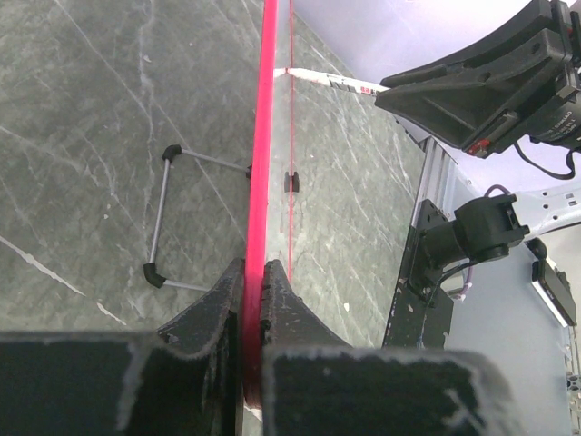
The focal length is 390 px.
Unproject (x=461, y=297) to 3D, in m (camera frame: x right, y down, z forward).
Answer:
(0.287, 0.134, 0.667)

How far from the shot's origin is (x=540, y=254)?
93.2cm

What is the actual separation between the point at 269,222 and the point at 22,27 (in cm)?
38.5

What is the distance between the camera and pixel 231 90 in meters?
0.51

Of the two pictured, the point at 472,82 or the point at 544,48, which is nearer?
the point at 544,48

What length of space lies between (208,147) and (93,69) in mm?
142

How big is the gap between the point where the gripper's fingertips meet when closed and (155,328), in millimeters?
234

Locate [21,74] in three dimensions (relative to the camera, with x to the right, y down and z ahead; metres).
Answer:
(-0.247, -0.132, 0.346)

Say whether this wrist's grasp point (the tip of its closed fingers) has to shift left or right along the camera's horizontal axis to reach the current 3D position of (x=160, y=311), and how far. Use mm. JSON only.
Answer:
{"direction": "left", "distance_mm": 106}

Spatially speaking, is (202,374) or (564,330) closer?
(202,374)

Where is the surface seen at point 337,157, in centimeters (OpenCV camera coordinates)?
(7.1, -9.3, 60.6)

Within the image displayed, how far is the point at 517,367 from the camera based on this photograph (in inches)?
28.09

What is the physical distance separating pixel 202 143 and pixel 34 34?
0.19m

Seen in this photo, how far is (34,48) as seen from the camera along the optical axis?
362mm

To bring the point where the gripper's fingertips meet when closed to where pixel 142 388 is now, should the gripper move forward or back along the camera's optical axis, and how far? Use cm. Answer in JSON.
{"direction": "back", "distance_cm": 11.4}

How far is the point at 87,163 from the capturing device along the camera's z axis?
0.35m

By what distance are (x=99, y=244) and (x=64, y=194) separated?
0.05 metres

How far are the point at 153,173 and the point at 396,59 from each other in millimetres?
555

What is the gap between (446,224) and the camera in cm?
62.3

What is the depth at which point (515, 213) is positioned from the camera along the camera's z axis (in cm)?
54.2

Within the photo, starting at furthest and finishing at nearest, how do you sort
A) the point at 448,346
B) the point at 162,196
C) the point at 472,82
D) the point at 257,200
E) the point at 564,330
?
1. the point at 564,330
2. the point at 448,346
3. the point at 162,196
4. the point at 472,82
5. the point at 257,200

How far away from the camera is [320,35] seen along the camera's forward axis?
76.6 centimetres

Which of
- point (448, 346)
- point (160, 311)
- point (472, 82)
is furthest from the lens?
point (448, 346)

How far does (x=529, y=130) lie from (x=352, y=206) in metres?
0.31

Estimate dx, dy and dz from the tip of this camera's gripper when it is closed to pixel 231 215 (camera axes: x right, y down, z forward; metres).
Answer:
(-0.054, -0.021, 0.289)

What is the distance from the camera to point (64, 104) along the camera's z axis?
0.36 m

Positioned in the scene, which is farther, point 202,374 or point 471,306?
point 471,306
